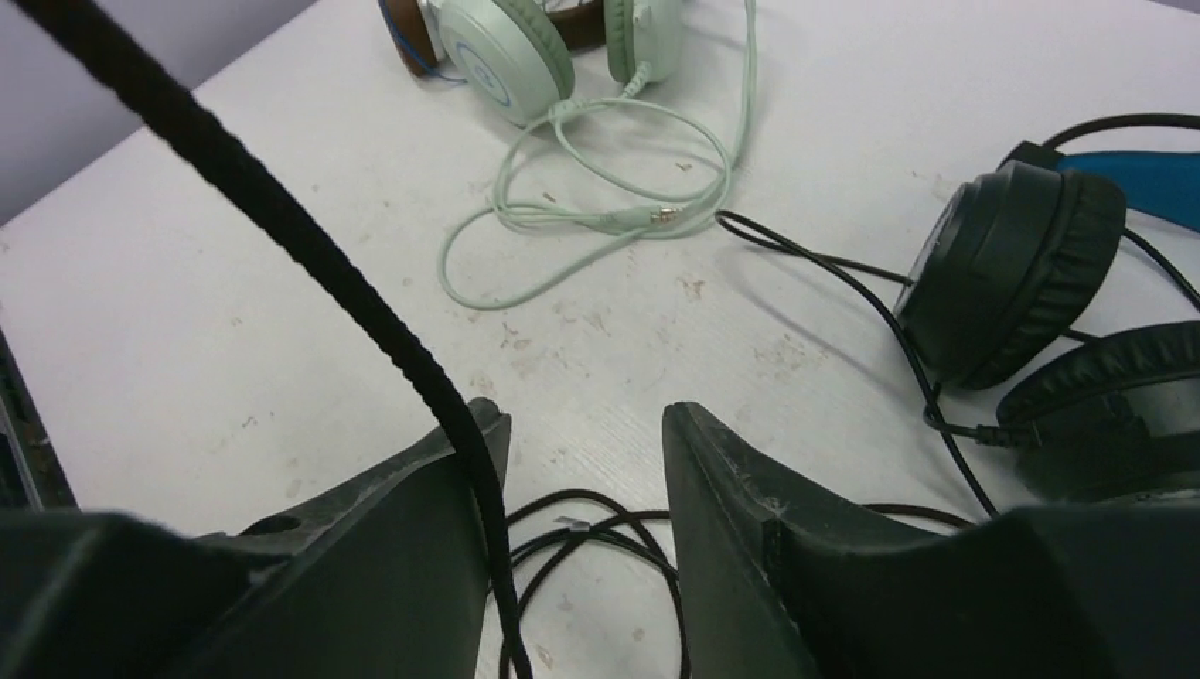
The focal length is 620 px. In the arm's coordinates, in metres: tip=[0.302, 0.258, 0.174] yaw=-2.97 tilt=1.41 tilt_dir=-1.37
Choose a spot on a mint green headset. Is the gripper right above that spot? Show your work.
Mint green headset: pixel (501, 41)
Going straight down, the gripper lands at: (661, 554)
Gap right in the image ≈ -0.072 m
Gap up in the image ≈ 0.289 m
Image right, in the arm's axes = (cos(yaw), sin(yaw)) = (cos(-2.97), sin(-2.97)) = (-0.985, -0.171)
Image up, in the arm's axes = (-sin(yaw), cos(yaw)) = (0.171, -0.985)
Move = gap right × image right + gap up × image up = -0.072 × (-0.985, -0.171) + 0.289 × (0.171, -0.985) = (0.120, -0.272) m
Goal = tip + move = (0.302, 0.258) + (0.120, -0.272) = (0.422, -0.014) m
Length of the move = √(0.120² + (-0.272)²) = 0.297 m
Lined up (within 0.02 m)? 0.297 ≥ 0.02, so no
